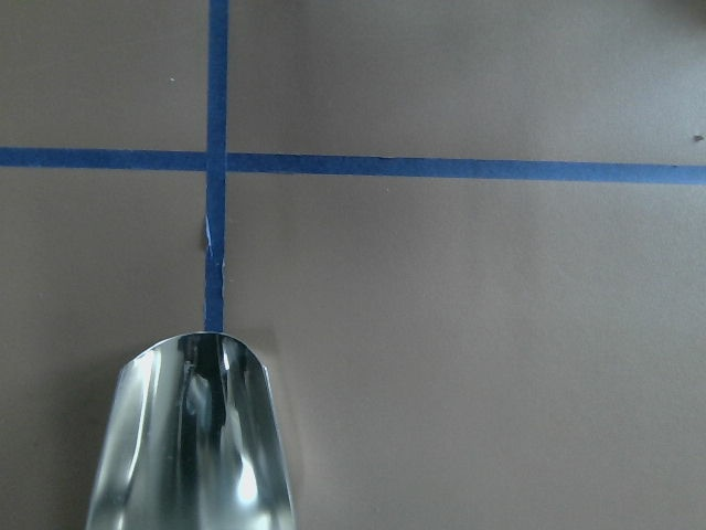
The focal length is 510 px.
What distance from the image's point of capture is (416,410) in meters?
0.279

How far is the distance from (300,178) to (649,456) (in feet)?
0.815

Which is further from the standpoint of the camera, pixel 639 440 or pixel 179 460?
pixel 639 440

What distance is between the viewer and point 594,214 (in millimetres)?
279

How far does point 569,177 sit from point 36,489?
33.2 cm

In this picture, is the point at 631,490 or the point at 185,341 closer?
the point at 185,341

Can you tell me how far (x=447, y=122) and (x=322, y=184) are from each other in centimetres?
7.5

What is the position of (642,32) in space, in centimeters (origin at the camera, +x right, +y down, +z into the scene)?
(15.7, -12.6, 27.7)

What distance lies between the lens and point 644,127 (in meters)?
0.279

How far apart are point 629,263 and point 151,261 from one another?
0.849 feet

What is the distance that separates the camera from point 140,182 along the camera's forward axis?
0.267 meters

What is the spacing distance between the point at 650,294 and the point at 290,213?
0.667 feet

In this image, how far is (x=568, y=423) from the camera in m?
0.283

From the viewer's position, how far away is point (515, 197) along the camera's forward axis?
0.908ft

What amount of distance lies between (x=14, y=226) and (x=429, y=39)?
0.239 meters

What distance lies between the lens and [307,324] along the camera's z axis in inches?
10.79

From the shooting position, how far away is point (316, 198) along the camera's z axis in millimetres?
272

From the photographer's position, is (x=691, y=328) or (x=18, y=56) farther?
(x=691, y=328)

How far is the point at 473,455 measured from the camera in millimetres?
281

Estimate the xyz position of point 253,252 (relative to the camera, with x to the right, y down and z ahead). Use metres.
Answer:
(-0.054, -0.006, 0.271)

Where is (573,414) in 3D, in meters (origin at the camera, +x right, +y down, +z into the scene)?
(0.122, 0.084, 0.283)
